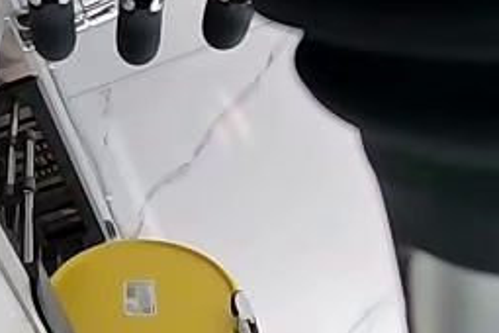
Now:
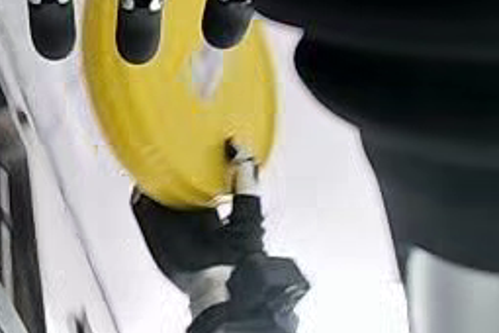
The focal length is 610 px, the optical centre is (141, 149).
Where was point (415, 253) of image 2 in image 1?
on the gripper
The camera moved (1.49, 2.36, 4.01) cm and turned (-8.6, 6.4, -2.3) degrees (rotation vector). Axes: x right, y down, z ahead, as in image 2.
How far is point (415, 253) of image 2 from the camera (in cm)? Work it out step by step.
Same point in image 1: it moves with the camera, so can't triangulate
Estimated depth: about 7.2 cm
